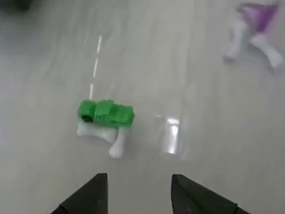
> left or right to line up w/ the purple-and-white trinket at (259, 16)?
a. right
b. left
a
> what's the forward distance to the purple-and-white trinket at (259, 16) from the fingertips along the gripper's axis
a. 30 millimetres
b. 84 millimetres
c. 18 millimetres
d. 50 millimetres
b
